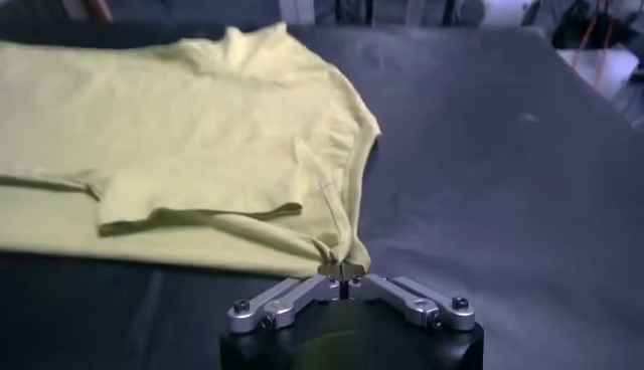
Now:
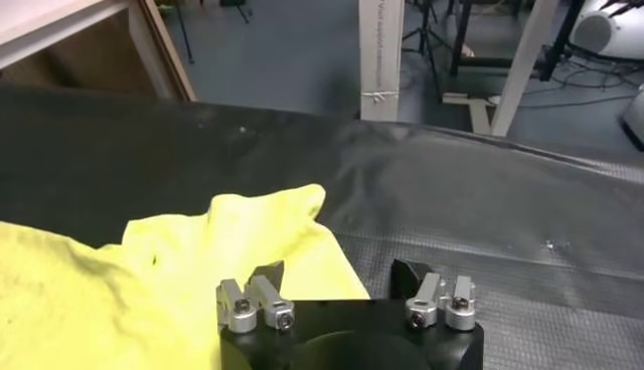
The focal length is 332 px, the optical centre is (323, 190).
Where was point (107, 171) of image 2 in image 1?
[116, 31]
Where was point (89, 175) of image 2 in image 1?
[103, 33]
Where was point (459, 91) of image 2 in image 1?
hidden
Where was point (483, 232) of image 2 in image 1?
[357, 46]
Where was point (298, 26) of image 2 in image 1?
out of view
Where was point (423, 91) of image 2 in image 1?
hidden
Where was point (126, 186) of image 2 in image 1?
[135, 37]
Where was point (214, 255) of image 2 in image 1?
[209, 55]
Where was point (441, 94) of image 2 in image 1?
hidden
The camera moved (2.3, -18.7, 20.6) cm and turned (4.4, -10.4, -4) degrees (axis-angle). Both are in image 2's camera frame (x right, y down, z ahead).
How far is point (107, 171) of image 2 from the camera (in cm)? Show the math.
Same point in image 1: (116, 31)
Lens distortion: small
Without the rotation = (116, 31) rotated by (-4.4, 10.4, 4) degrees = (206, 63)
Disparity in y = 63 - 171 = -108 px
Pixels from centre = 63 - 190 = -127 px
Depth = (focal length * move down - pixels from centre * move ahead) / disparity = (332 * (-18.7) - (-127) * 20.6) / (-108) = (-6208.4 - (-2616.2)) / (-108) = -3592.2 / (-108) = 33.3 cm
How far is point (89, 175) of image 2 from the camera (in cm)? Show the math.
Same point in image 1: (103, 33)
Lens distortion: small
Without the rotation = (103, 33) rotated by (-4.4, 10.4, 4) degrees = (195, 64)
Disparity in y = 64 - 175 = -111 px
Pixels from centre = 64 - 190 = -126 px
Depth = (focal length * move down - pixels from centre * move ahead) / disparity = (332 * (-18.7) - (-126) * 20.6) / (-111) = (-6208.4 - (-2595.6)) / (-111) = -3612.8 / (-111) = 32.5 cm
